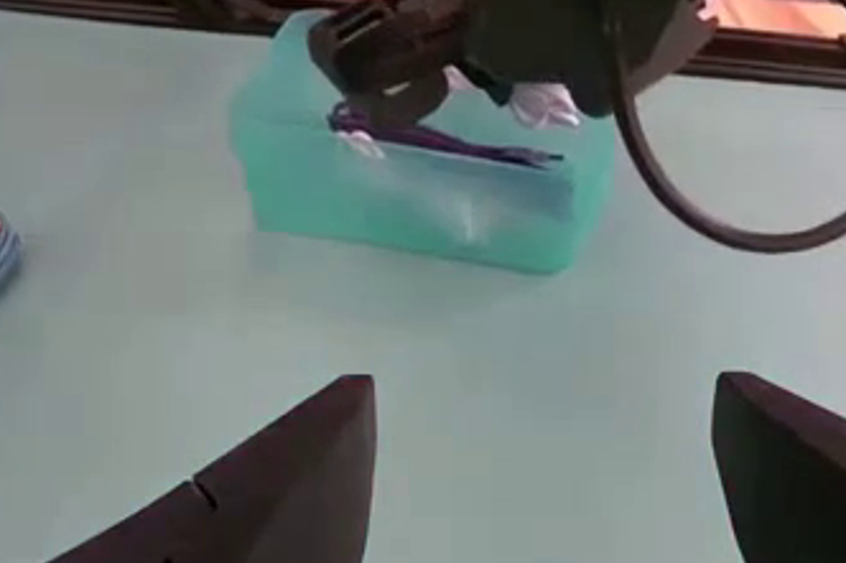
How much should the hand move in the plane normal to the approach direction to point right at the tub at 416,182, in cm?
Left: 4.4 centimeters and down: 3.9 centimeters
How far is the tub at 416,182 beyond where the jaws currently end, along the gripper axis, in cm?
27.5 centimeters
